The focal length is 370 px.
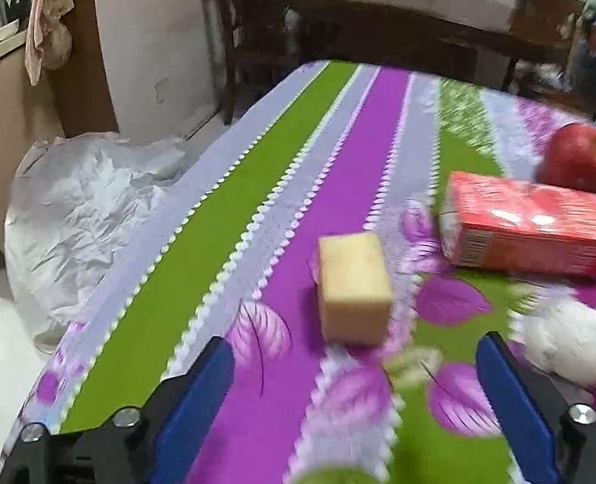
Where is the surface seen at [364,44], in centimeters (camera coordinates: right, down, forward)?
(19.7, -65.4, 107.8)

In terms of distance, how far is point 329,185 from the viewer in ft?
0.949

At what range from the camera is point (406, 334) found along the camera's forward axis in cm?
19.2

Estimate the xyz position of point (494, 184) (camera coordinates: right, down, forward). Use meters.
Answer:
(0.135, -0.041, 0.228)

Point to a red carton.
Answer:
[532, 226]

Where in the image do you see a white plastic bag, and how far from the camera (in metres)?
[77, 206], 1.007 metres

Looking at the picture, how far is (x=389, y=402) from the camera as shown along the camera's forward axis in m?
0.165

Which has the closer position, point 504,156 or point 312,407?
point 312,407

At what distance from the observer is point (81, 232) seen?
3.180ft

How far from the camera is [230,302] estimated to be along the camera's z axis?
212 mm

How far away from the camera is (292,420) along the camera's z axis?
0.162 m

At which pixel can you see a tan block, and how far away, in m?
(353, 286), 0.173 m

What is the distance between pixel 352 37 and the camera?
3.494 feet

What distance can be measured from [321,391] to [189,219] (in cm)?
15.9

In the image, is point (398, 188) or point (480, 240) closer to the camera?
point (480, 240)

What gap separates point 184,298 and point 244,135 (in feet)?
0.637

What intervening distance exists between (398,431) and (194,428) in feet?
0.355

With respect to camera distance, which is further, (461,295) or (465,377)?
(461,295)

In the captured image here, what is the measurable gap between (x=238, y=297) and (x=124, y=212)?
920 mm

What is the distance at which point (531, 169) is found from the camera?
31.1 cm
